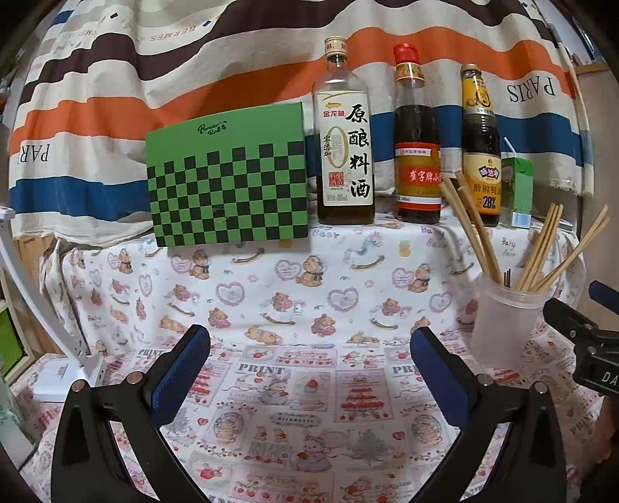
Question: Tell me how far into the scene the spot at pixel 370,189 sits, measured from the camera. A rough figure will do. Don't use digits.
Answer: twenty-six centimetres

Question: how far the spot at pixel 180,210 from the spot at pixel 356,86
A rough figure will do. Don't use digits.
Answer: twenty-five centimetres

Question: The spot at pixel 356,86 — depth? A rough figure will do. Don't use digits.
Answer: twenty-two centimetres

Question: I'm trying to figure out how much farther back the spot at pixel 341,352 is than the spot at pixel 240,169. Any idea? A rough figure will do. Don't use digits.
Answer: seven centimetres

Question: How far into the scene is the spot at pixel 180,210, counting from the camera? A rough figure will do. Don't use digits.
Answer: twenty-two centimetres

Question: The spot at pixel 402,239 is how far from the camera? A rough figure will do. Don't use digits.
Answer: twenty-five centimetres

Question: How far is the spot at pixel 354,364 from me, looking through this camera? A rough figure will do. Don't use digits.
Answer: twenty-five centimetres

